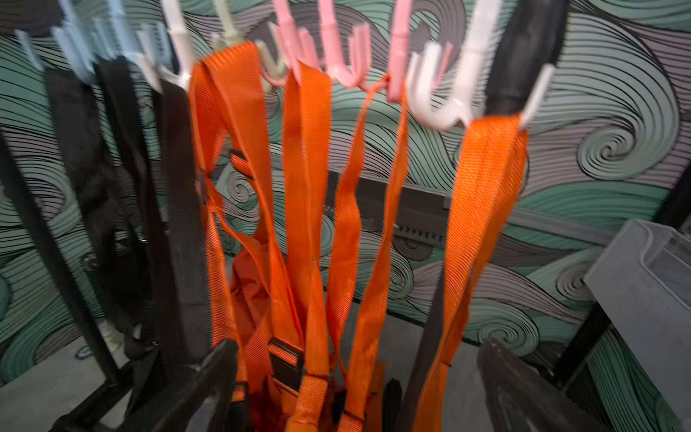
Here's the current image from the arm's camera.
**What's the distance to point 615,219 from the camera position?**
About 50.7 cm

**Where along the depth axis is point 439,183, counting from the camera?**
About 62.1 cm

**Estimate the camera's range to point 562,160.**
About 50.9 cm

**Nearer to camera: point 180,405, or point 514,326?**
Point 180,405

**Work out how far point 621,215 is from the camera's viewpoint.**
About 50.1 cm

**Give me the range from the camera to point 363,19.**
About 55.1 cm

